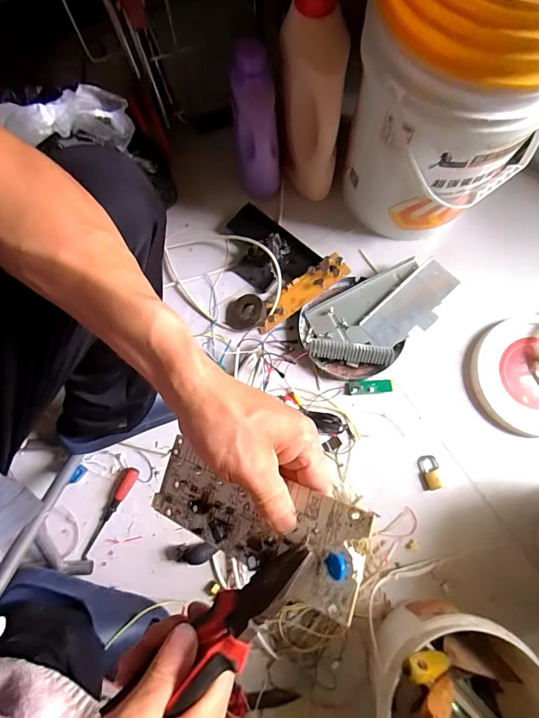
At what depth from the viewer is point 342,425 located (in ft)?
2.419

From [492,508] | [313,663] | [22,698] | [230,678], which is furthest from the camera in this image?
[492,508]

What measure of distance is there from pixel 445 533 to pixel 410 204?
1.897ft

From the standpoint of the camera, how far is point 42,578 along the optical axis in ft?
2.079

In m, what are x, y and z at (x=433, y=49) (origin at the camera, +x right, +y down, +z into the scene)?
(0.186, -0.351, 0.457)

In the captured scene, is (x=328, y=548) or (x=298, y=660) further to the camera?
(x=298, y=660)

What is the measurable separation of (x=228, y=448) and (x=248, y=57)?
0.639 m

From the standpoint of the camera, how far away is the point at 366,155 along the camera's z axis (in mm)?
697

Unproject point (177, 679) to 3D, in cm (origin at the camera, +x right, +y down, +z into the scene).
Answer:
(-5.8, 20.2, 25.5)

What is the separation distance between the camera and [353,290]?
78.1 cm

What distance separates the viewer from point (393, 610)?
26.12 inches

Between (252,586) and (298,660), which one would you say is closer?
(252,586)

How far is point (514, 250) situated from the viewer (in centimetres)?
85.5

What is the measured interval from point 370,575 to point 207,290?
0.596 metres

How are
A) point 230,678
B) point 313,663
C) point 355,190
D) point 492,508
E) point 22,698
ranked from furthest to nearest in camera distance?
point 355,190 > point 492,508 > point 313,663 > point 22,698 > point 230,678

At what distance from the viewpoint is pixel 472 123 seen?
1.682ft

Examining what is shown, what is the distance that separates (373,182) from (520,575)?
0.721m

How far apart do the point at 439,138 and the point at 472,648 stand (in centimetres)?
73.8

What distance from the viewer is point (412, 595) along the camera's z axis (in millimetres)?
695

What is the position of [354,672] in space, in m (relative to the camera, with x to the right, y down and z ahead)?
(0.138, 0.510, 0.654)

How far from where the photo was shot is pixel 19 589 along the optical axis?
61.0 cm

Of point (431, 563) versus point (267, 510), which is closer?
point (267, 510)

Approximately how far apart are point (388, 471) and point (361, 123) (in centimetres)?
59.7
